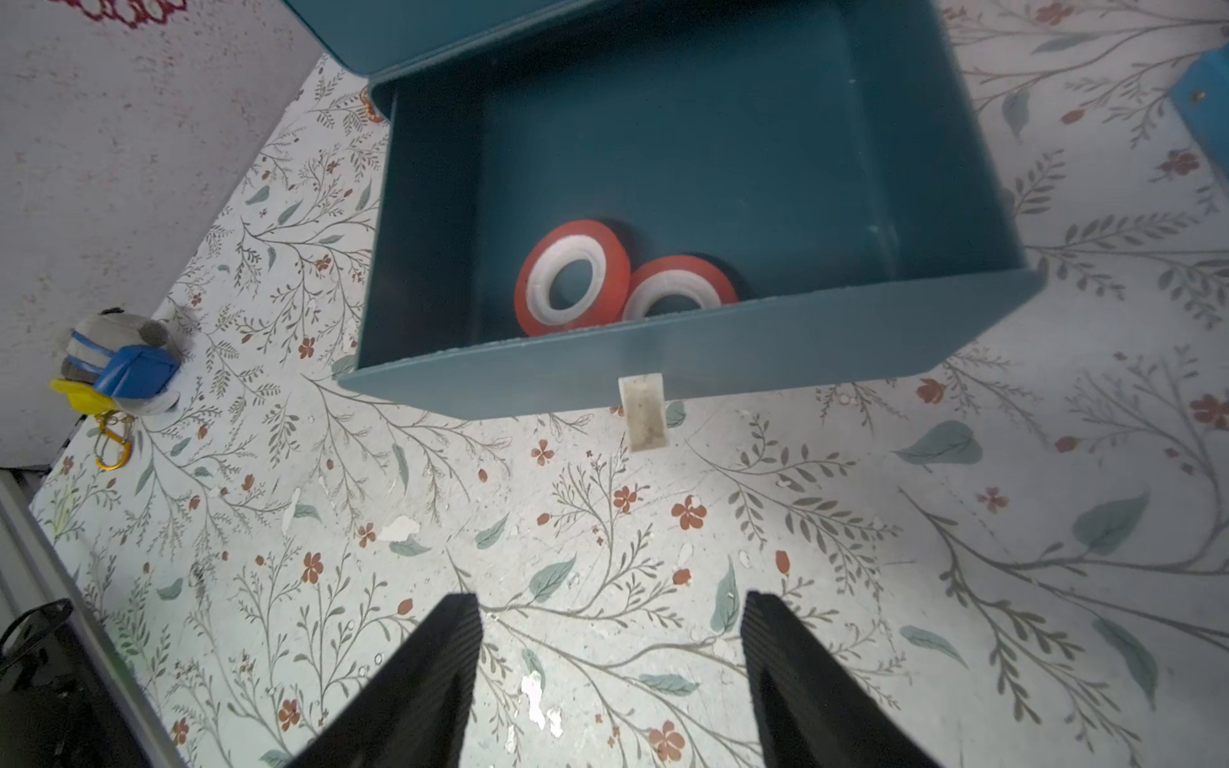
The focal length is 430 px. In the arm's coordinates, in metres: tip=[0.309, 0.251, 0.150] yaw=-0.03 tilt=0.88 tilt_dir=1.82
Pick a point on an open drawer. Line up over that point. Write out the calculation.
Open drawer: pixel (664, 359)
Spot straight below the gripper: (696, 584)
Gap right in the image ≈ 0.011 m (as if seen from straight overhead; perspective puts the point's pixel left of the landing spot)
Gap up in the image ≈ 0.064 m
Image right, in the arm's axes = (cos(yaw), sin(yaw)) = (cos(-0.03), sin(-0.03)) = (1.000, -0.030)
Image up, in the arm's axes = (-sin(yaw), cos(yaw)) = (0.030, 1.000)
Move = gap right × image right + gap up × image up = 0.011 × (1.000, -0.030) + 0.064 × (0.030, 1.000) = (0.013, 0.064) m
Goal = tip + move = (0.309, 0.251) + (0.013, 0.064) = (0.322, 0.315) m
Length of the move = √(0.013² + 0.064²) = 0.065 m
Lined up before moving (within 0.02 m)? 0.065 ≥ 0.02, so no
